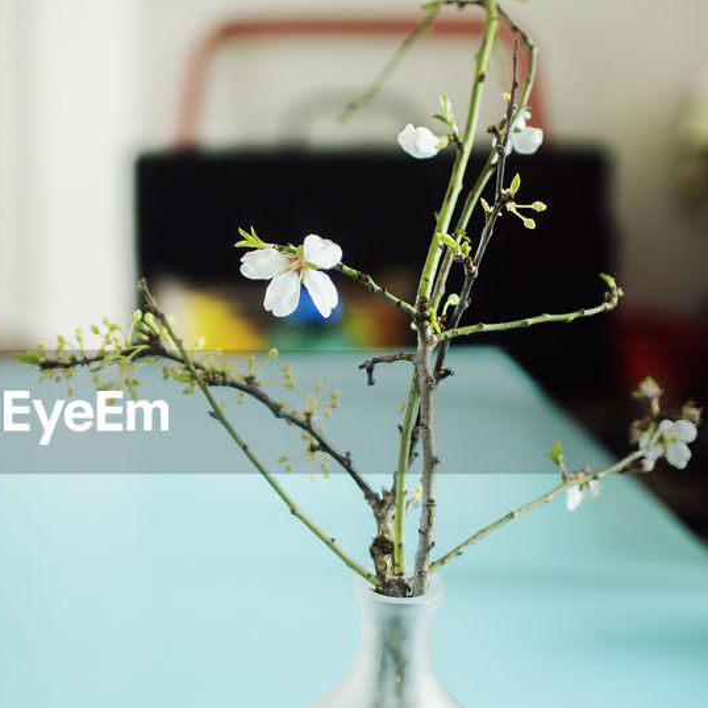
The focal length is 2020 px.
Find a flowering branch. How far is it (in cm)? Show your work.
Location: (241, 442)
Edges: (141, 280), (370, 583)
Apparent size = √((370 - 141)² + (583 - 280)²) = 380 px
Real size ≈ 17.7 cm
Distance from the camera = focal length · real size / apparent size = 2020 · 17.7 / 380 = 94.1 cm
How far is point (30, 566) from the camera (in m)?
1.378
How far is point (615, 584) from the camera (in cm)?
136.5
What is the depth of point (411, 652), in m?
0.954
